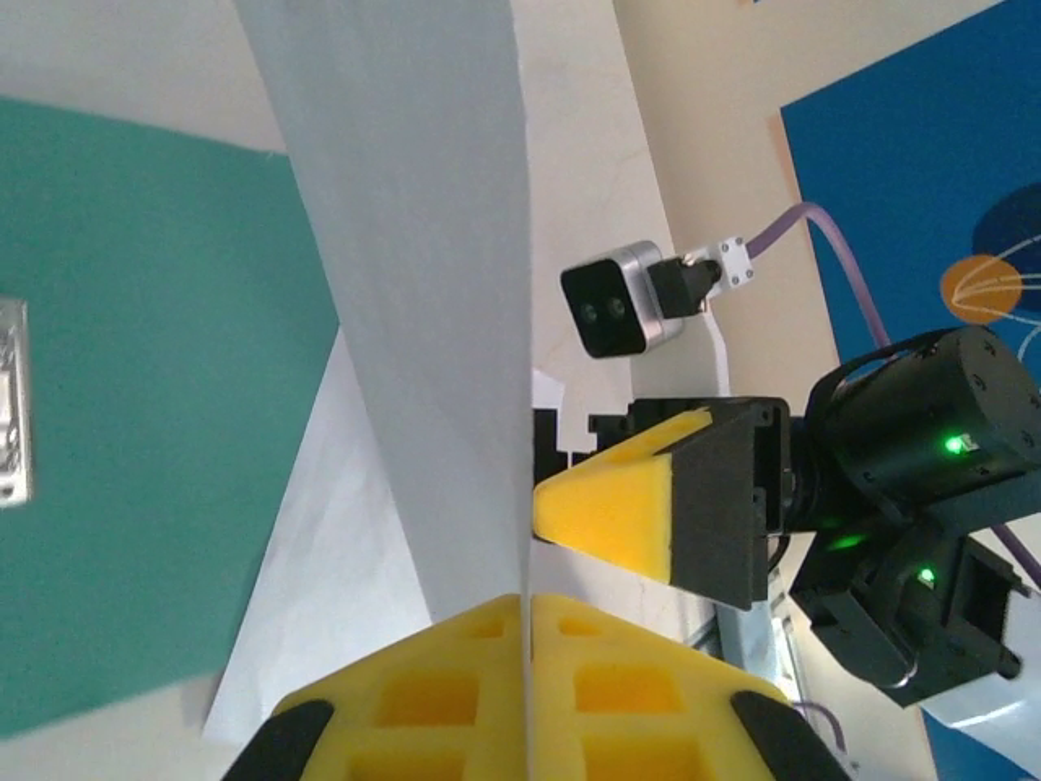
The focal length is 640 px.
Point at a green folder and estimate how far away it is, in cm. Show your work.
Position in the image: (160, 253)
Edge pixels: (168, 132), (168, 682)
Size in the image = 682 − 132 = 550 px
Actual size ≈ 30.7 cm
Distance from the camera = focal length × actual size / size in the image = 640 × 30.7 / 550 = 35.7 cm
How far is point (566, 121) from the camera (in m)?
0.625
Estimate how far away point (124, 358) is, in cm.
33.9
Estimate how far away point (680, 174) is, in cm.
74.8
